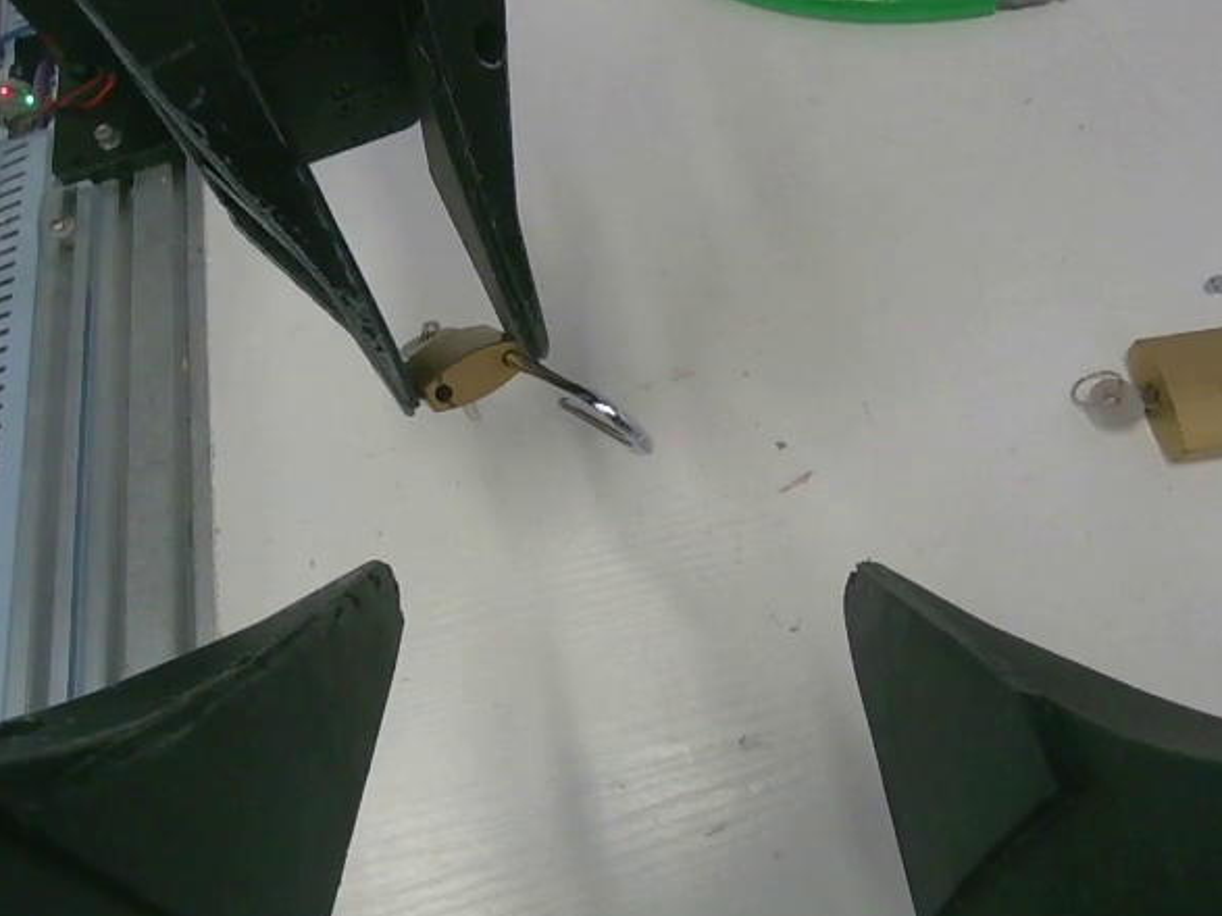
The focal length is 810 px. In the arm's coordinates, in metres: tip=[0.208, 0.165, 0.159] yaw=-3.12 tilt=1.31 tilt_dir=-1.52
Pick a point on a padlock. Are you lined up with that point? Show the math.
Padlock: pixel (1218, 398)
Where the gripper would land if lowered straight down: (679, 712)
Error right in the image ≈ 0.195 m
Error up in the image ≈ 0.101 m
Image right, in the arm's axes = (cos(yaw), sin(yaw)) = (cos(-3.12), sin(-3.12)) = (-1.000, -0.022)
Image up, in the arm's axes = (-sin(yaw), cos(yaw)) = (0.022, -1.000)
Move = error right · image right + error up · image up = 0.195 · (-1.000, -0.022) + 0.101 · (0.022, -1.000) = (-0.193, -0.105) m
Goal = tip + move = (0.208, 0.165) + (-0.193, -0.105) = (0.015, 0.060) m
Length of the move = √((-0.193)² + (-0.105)²) = 0.220 m
Lined up (within 0.02 m)? 0.220 ≥ 0.02, so no
